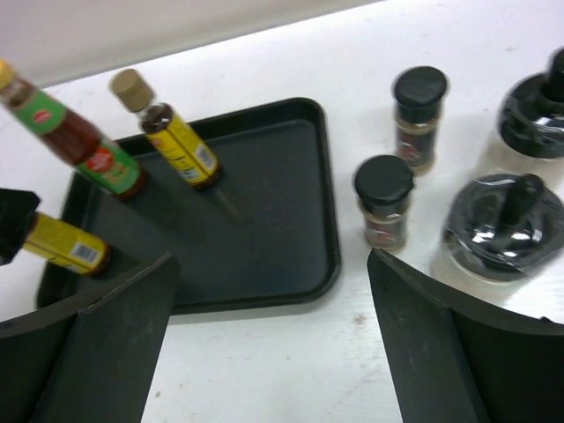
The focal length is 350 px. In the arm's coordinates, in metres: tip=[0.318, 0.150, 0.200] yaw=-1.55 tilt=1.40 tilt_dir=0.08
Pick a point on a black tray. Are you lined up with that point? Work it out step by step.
Black tray: at (253, 241)
Where the gripper would land if lowered vertically: (339, 335)
Offset right in the image: about -0.081 m
Offset up in the image: about 0.098 m
Image right, in the arm's axes = (cos(yaw), sin(yaw)) = (cos(-1.55), sin(-1.55)) = (0.021, -1.000)
Image up, in the arm's axes = (-sin(yaw), cos(yaw)) = (1.000, 0.021)
Move = offset right * image right + offset up * image up = -0.081 * (0.021, -1.000) + 0.098 * (1.000, 0.021) = (0.096, 0.083) m
New position = tip + move = (0.318, 0.150) + (0.096, 0.083) = (0.414, 0.233) m
Distance to move = sqrt(0.096^2 + 0.083^2) = 0.127 m
Lined up (within 0.02 m)? 0.127 >= 0.02, so no
